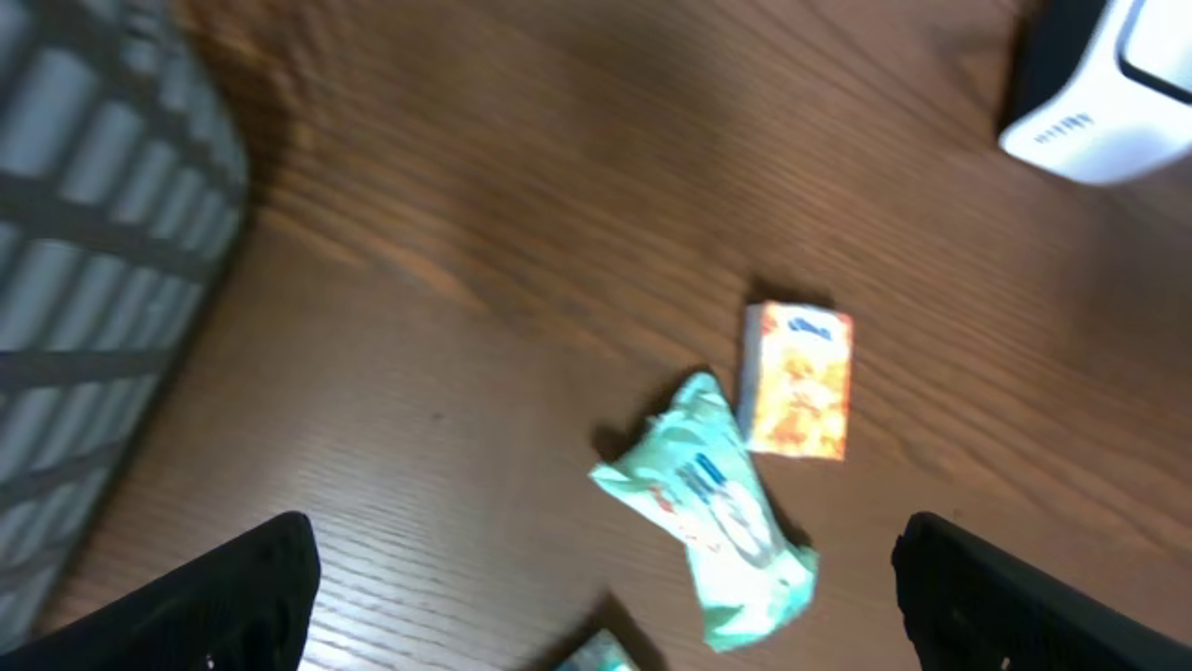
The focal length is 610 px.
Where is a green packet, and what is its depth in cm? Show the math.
Pixel: (684, 481)
Edges: (651, 425), (788, 621)
Apparent size = √((788 − 651)² + (621 − 425)²) = 239 px
True size ≈ 11.2 cm
Depth = focal length × true size / apparent size = 610 × 11.2 / 239 = 28.6 cm
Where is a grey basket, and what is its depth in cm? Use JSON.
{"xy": [121, 151], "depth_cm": 14.2}
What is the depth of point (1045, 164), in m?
0.368
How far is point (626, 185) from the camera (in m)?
0.315
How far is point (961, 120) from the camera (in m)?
0.364
